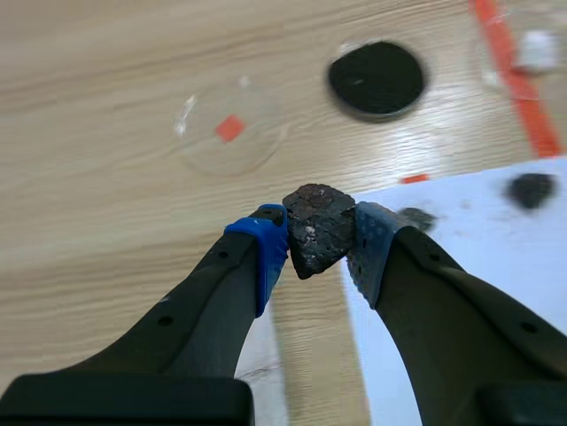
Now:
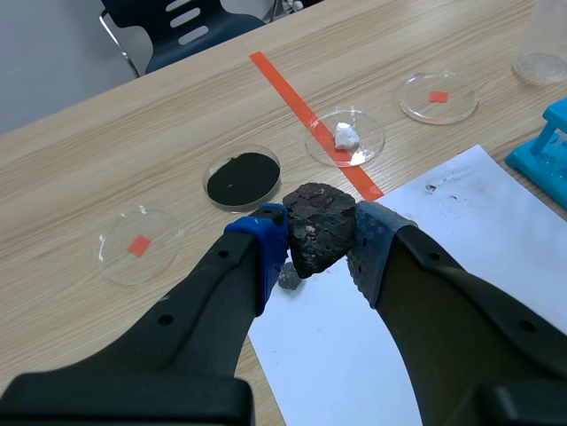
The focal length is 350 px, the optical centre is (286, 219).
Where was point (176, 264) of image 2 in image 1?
[271, 165]
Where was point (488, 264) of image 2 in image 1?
out of view
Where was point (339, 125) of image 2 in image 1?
[532, 34]
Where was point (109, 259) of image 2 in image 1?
[191, 136]
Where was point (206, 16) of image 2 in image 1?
out of view
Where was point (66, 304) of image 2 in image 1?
[137, 175]
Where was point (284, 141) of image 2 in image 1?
[444, 38]
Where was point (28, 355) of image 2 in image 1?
[93, 220]
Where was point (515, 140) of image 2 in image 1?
out of view
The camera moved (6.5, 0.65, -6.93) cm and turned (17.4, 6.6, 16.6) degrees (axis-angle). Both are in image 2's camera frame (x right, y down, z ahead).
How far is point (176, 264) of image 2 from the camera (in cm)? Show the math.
In image 1: (271, 165)
Lens distortion: small
With the camera's turn undone = (271, 165) rotated by (-17.4, -6.6, -16.6) degrees = (231, 283)
Disparity in x = 231 - 176 = 55 px
Pixels from centre = 231 - 286 = -55 px
Depth = (focal length * move right - pixels from centre * move ahead) / disparity = (350 * 6.5 - (-55) * (-6.93)) / 55 = (2275 - 381.15) / 55 = 1893.85 / 55 = 34.4 cm
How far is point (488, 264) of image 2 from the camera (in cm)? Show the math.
In image 1: out of view, so can't triangulate
Estimated depth ≈ 29.8 cm
